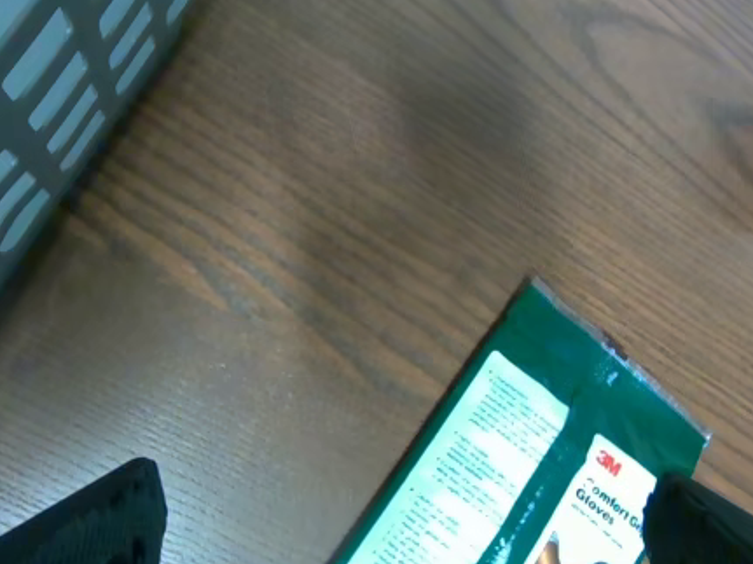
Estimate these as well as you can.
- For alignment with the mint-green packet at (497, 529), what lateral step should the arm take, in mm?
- 41 millimeters right
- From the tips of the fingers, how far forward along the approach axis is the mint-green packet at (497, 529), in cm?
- Around 12.3 centimeters
